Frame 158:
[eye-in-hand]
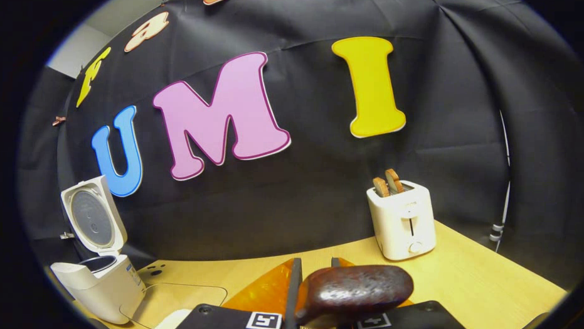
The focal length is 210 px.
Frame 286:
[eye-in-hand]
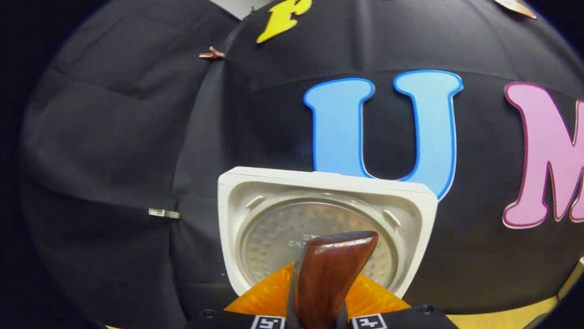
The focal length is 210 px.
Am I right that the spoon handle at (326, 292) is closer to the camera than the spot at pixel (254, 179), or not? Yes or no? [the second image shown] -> yes
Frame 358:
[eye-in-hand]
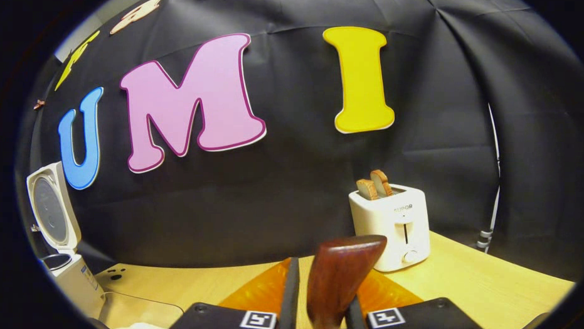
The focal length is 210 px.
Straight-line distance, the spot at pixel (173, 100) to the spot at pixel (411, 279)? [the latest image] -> roughly 64.5 centimetres
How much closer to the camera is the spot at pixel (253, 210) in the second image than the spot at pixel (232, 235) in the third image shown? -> 29.7 centimetres
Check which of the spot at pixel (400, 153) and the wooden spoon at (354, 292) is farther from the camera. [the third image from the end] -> the spot at pixel (400, 153)
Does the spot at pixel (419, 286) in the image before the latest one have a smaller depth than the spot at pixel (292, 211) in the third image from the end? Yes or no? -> yes
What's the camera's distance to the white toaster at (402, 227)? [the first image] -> roughly 34.0 centimetres
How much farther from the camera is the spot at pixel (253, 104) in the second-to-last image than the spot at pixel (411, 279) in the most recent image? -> 25.1 centimetres
